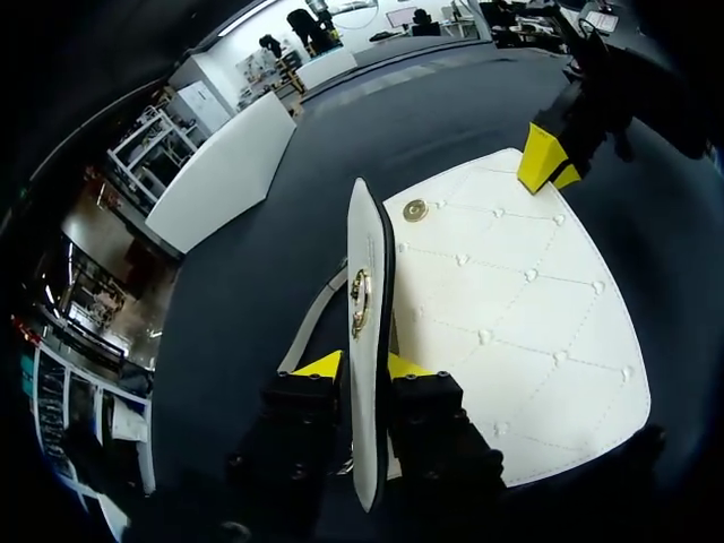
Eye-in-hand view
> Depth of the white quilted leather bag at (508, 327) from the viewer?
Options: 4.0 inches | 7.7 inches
4.0 inches
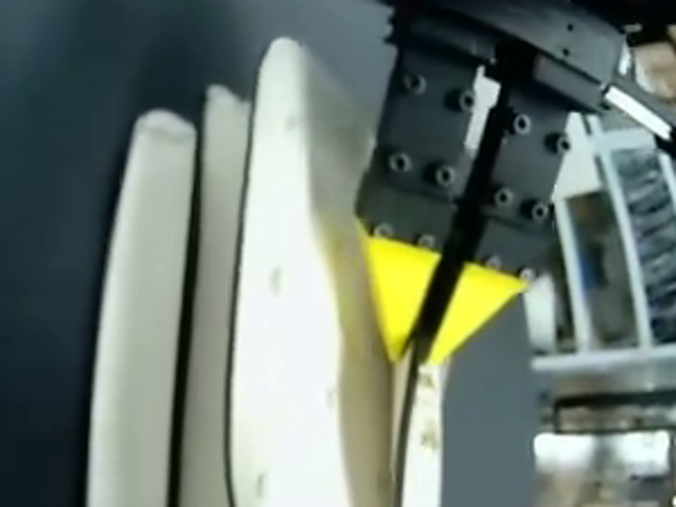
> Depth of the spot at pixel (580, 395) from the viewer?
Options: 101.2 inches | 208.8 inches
101.2 inches
